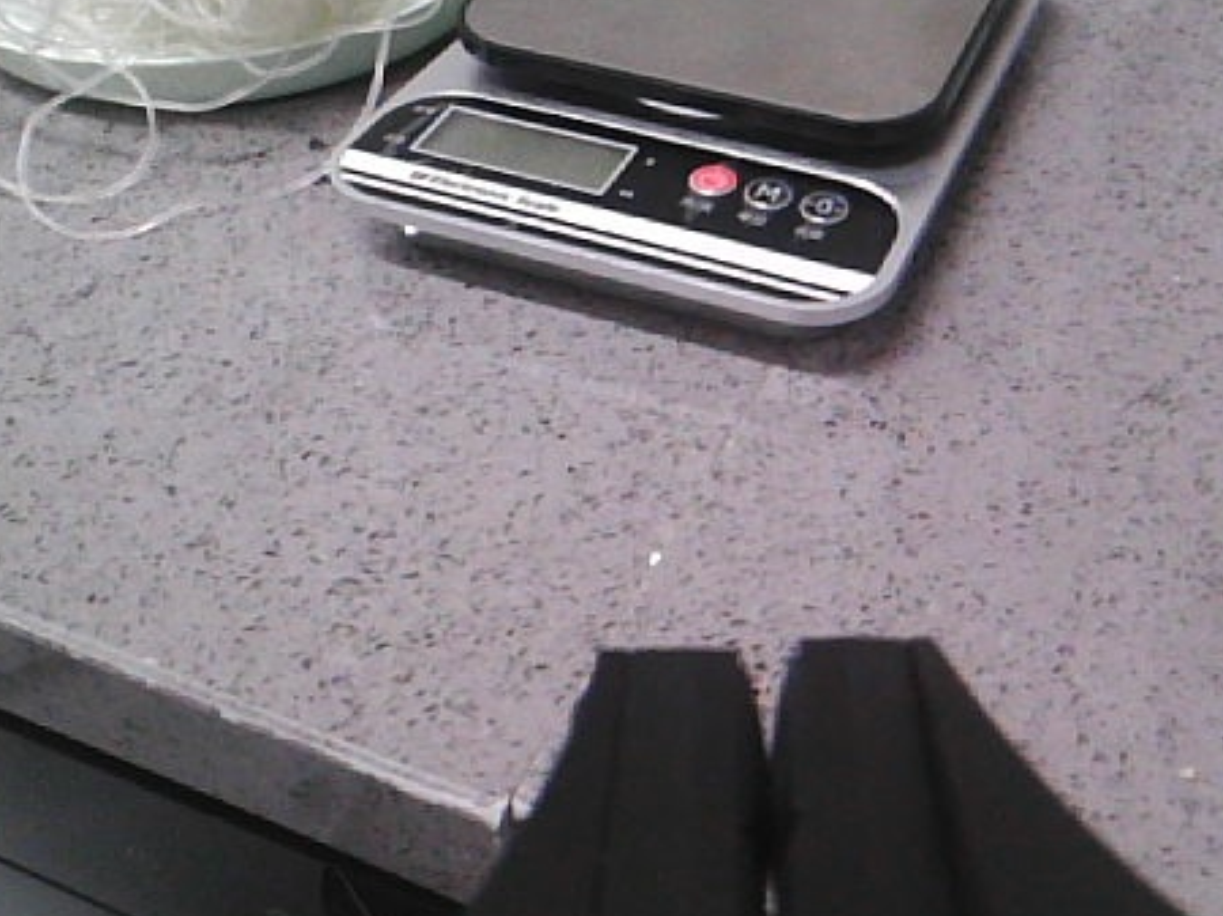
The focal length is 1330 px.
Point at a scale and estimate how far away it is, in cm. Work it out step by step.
Pixel: (710, 101)
Opposite edges: (469, 7), (975, 135)
Span in the image = √((975 - 469)² + (135 - 7)²) = 522 px
Actual span ≈ 14.3 cm
Depth = focal length × actual span / span in the image = 1330 × 14.3 / 522 = 36.4 cm
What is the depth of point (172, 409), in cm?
30.5
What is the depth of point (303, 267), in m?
0.343
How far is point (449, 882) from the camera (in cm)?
25.0
